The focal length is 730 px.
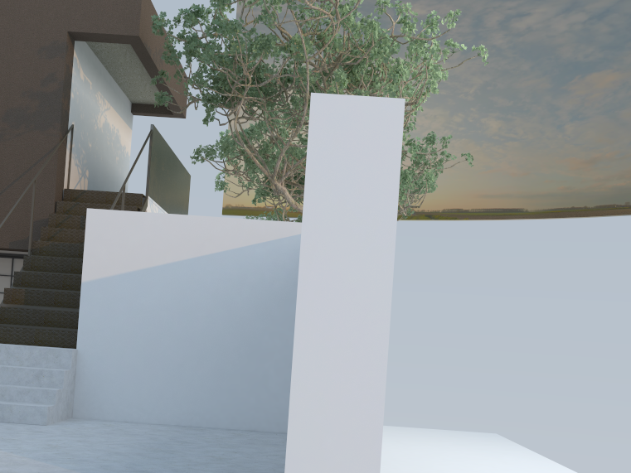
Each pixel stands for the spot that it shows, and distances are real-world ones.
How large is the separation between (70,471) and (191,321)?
315cm

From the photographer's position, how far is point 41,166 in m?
10.2

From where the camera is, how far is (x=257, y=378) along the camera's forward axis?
25.0ft

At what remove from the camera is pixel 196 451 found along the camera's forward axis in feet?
19.2

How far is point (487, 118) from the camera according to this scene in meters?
21.0

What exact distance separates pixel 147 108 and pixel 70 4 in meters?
3.50

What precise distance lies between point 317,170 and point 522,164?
57.4 ft

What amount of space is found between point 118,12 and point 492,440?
415 inches

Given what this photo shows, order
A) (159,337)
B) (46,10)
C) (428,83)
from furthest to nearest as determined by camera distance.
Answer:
(46,10) > (428,83) > (159,337)

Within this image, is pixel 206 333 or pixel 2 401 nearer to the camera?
pixel 2 401

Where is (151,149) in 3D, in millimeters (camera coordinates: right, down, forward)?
(-2350, -1229, 10692)

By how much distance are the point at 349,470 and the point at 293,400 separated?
0.45 m

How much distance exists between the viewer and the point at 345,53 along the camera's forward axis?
30.5 ft

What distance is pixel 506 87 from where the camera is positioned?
2094 cm

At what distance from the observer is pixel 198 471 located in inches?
196

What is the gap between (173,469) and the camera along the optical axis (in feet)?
16.4

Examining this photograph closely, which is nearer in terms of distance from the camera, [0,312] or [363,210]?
[363,210]

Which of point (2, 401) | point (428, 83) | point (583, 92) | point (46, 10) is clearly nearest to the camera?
point (2, 401)

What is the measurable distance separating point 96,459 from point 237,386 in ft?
8.38

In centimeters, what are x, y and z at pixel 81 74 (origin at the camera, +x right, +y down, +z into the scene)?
(-343, -235, 1107)

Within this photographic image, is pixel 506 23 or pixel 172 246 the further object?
pixel 506 23

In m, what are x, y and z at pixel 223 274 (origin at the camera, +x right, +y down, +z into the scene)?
(-0.98, 0.41, 7.80)

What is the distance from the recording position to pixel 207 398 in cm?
760
